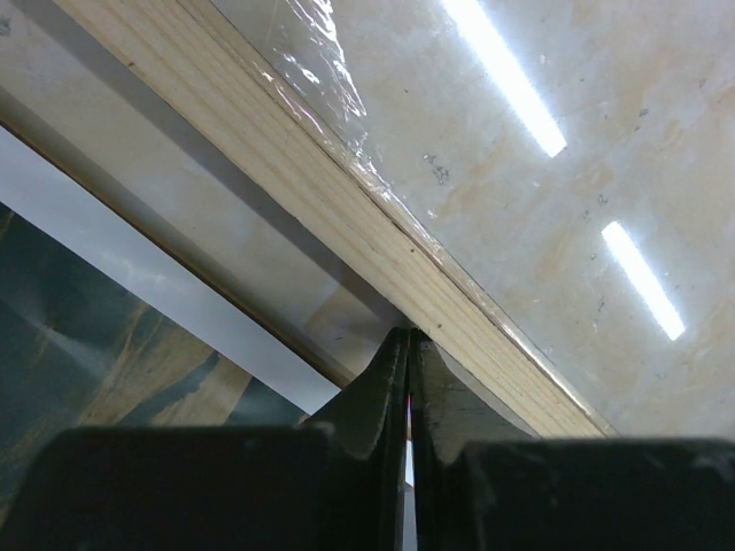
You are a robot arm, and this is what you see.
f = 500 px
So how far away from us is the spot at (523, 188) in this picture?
About 5.6 inches.

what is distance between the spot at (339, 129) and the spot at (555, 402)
approx 4.7 inches

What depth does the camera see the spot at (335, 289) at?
That's 5.5 inches.

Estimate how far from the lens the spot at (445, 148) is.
The camera is 5.2 inches from the spot at (445, 148).

